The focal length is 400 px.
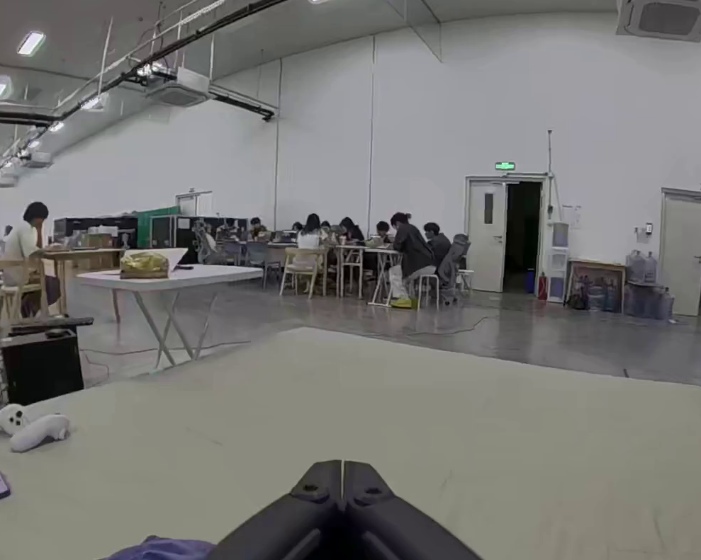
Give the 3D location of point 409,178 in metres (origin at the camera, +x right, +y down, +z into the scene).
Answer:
(1.149, -1.983, 7.686)

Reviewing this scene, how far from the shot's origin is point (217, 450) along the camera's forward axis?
0.656 meters

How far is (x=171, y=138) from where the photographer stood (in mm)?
9461

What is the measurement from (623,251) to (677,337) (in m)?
2.220

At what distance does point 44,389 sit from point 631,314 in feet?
22.785

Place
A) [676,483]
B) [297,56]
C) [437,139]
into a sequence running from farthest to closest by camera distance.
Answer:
[297,56] → [437,139] → [676,483]

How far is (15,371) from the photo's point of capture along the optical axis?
1.299 m

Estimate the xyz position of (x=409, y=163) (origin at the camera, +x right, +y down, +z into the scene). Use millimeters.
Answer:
(1153, -2295, 7660)

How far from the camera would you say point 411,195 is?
771.5 cm

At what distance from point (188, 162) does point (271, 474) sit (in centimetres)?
1052.5

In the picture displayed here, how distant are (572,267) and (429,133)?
363.5 cm

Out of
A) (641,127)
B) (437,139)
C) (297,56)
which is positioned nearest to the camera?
(641,127)

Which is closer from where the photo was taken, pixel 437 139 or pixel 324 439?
pixel 324 439

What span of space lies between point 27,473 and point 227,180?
10082mm

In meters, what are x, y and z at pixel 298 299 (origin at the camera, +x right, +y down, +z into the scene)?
(-0.736, 0.270, 5.698)

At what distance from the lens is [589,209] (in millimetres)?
6152

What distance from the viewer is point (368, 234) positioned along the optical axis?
819.0cm

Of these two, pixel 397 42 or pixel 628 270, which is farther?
pixel 397 42

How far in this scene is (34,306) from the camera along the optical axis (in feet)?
9.820

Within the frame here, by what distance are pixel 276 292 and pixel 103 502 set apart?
230.45 inches

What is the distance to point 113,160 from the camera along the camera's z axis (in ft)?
29.115

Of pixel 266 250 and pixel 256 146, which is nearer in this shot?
pixel 266 250

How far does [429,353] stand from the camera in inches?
53.32
